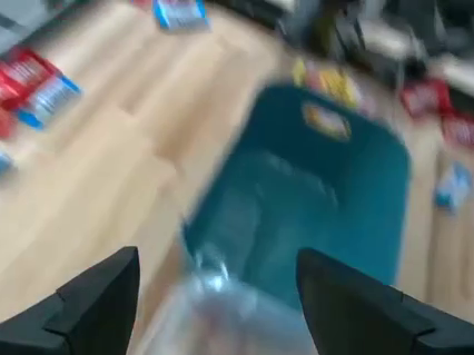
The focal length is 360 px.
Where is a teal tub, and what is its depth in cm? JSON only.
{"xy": [306, 190], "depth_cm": 49.3}
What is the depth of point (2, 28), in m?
1.807
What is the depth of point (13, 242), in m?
0.387
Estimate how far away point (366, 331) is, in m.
0.072
